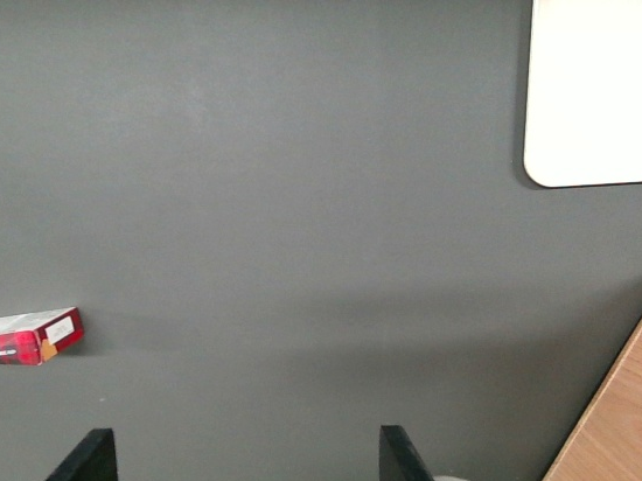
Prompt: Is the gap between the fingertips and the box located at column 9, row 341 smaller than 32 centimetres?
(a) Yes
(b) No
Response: (b)

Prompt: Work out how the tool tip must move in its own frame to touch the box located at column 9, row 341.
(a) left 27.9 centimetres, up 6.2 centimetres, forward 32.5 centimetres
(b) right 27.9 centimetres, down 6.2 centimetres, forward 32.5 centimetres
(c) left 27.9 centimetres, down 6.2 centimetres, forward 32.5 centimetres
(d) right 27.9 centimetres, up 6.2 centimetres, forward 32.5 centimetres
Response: (c)

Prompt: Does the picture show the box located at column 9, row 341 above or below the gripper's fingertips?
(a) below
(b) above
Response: (b)

